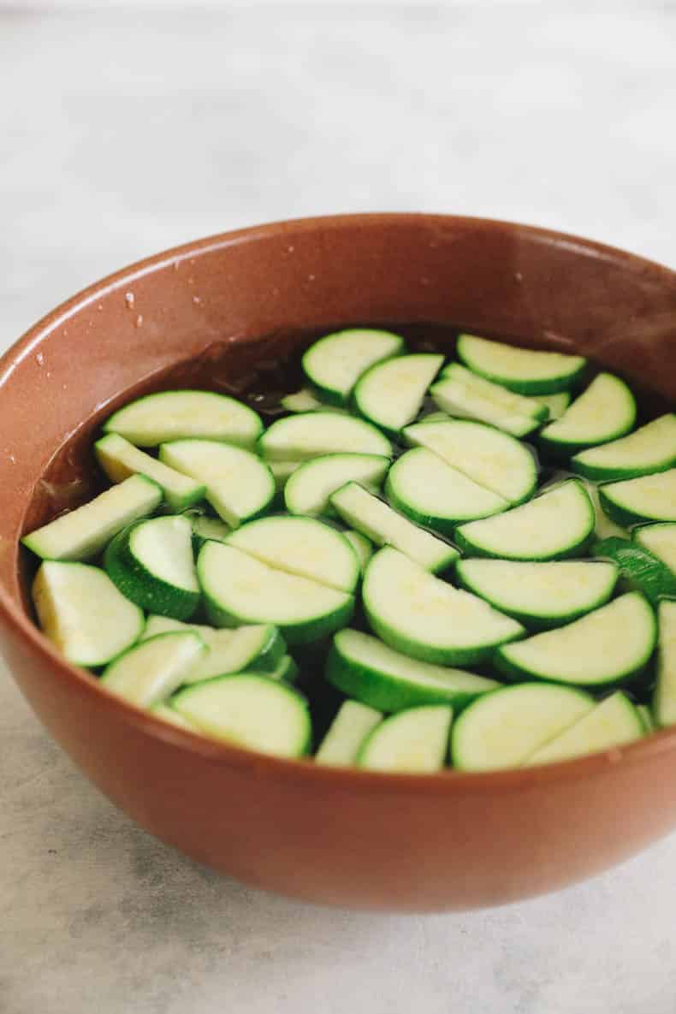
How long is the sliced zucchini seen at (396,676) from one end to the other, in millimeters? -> ~50 mm
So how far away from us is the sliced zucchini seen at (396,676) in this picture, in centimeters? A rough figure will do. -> ~56 cm
